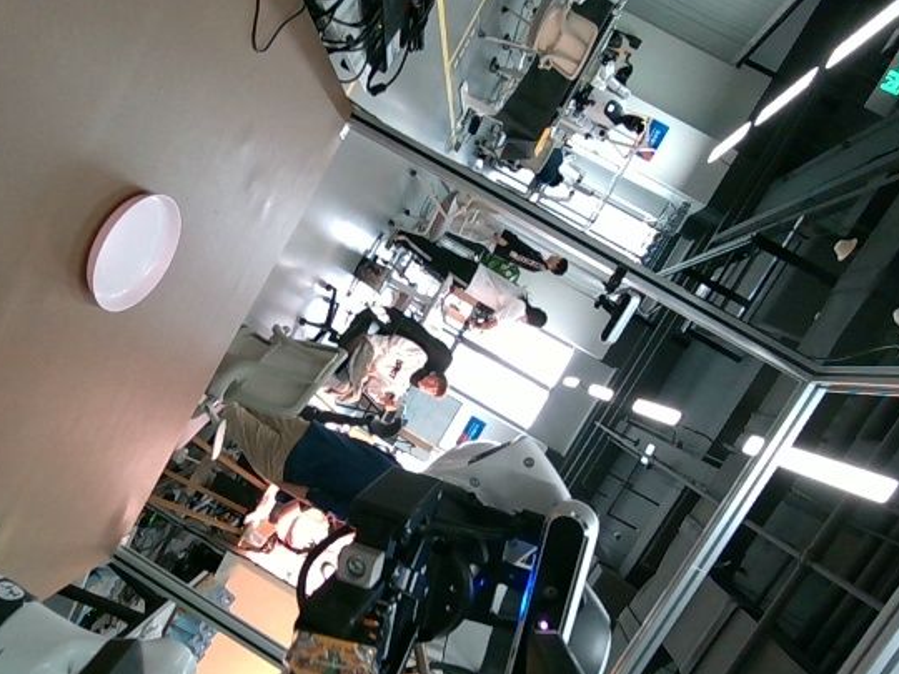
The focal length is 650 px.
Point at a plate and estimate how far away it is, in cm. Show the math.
Pixel: (137, 240)
Edge pixels: (104, 308), (160, 195)
Span in the image = √((160 - 104)² + (308 - 195)²) = 126 px
Actual span ≈ 18.2 cm
Depth = focal length · actual span / span in the image = 650 · 18.2 / 126 = 93.9 cm
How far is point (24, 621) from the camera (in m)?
0.849
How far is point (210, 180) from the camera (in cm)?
104.4
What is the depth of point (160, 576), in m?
1.550
